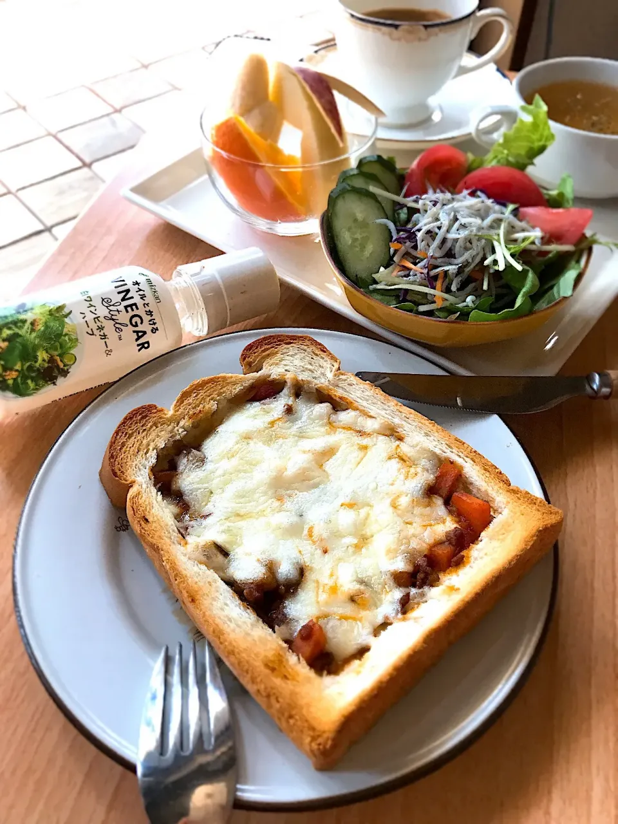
- The cup saucer located at (440, 103) or the melted mozzarella cheese located at (315, 511): which one is nearer the camera?
- the melted mozzarella cheese
- The yellow salad bowl located at (436, 326) or the white dinner plate located at (138, 614): which one is nearer the camera?
- the white dinner plate
- The spot at (183, 625) or the spot at (65, 100): which one is nearer the camera?
- the spot at (183, 625)
- Distance of the toasted bread crust located at (241, 628) from the lens? No need to be exact.
- 0.37 m
- What's the straight distance from the melted mozzarella cheese located at (315, 511) over to the spot at (65, 100)? No need to be exact.
- 0.65 m
- Range to the toast slice located at (320, 532)? No need to be exact.
- 0.39 m
- Checking: how far is the yellow salad bowl located at (436, 326) from the spot at (154, 656)? No need to be exact.
- 0.20 m
- From the white dinner plate located at (138, 614), how far is the cup saucer located at (440, 103)? No need to be exact.
- 0.44 m
